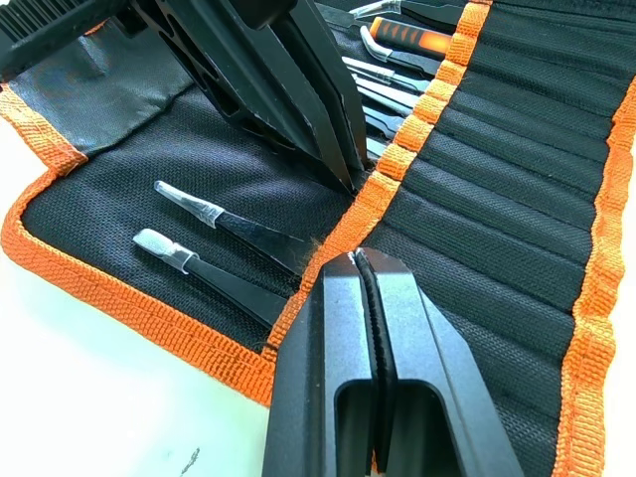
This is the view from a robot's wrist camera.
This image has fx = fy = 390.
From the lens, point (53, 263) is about 105 millimeters away.
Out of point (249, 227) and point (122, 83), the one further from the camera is point (122, 83).
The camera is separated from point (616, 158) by 129 millimeters.
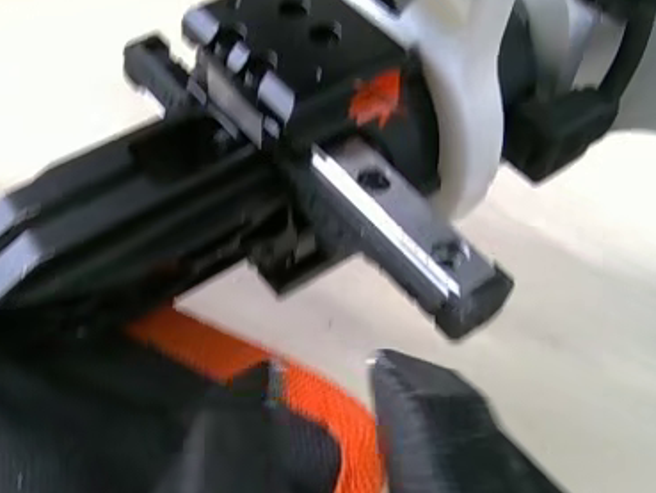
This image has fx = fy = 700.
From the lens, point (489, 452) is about 72 millimeters away.
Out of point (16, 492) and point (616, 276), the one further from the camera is point (616, 276).
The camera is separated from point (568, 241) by 299 millimeters.
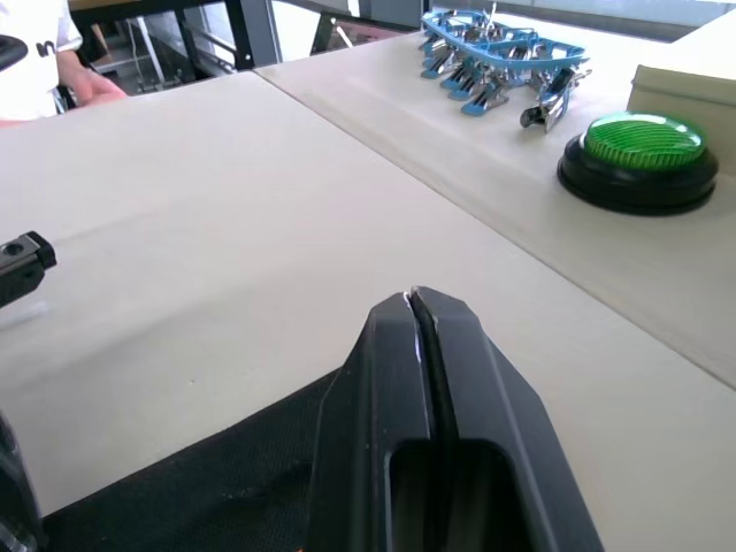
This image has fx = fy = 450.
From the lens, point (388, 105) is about 419 millimeters away.
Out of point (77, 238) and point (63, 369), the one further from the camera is point (77, 238).
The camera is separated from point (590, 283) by 203 millimeters.
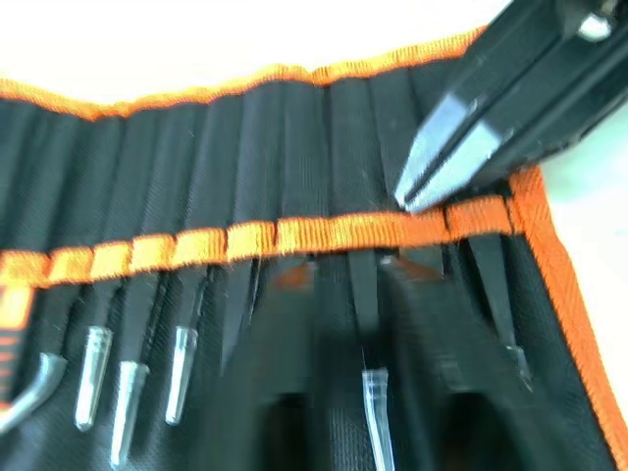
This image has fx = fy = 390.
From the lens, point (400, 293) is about 81 millimeters away.
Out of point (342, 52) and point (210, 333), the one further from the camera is point (342, 52).
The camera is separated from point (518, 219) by 104 millimeters.
